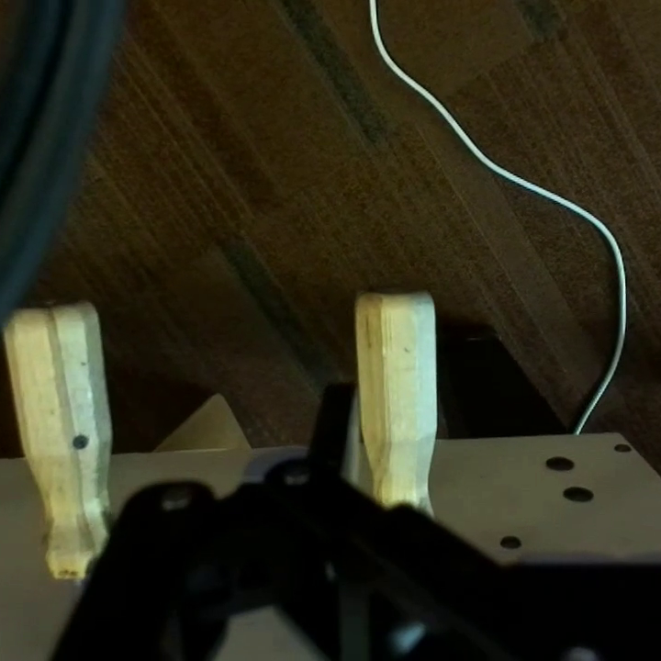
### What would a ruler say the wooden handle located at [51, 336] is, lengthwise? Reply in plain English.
In the real world, the longest dimension of the wooden handle located at [51, 336] is about 0.125 m.

